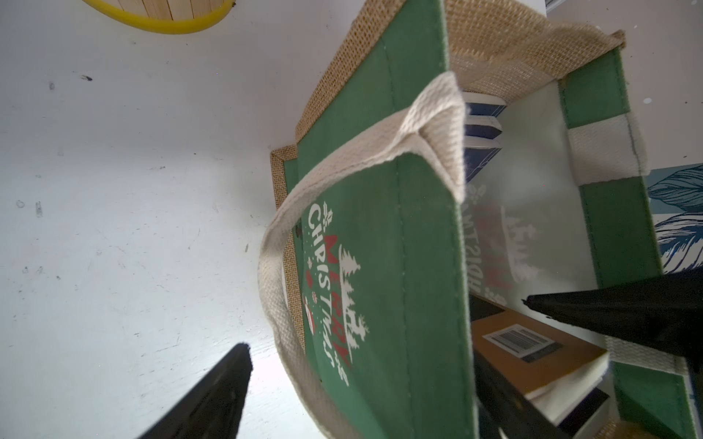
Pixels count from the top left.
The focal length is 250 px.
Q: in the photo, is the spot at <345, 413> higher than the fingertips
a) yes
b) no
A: b
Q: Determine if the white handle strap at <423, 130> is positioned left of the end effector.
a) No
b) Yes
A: a
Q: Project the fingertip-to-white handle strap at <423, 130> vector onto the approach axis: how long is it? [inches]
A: 0.7in
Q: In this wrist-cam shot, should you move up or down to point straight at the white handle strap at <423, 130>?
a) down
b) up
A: b
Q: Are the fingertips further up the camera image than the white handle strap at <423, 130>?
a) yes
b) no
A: b
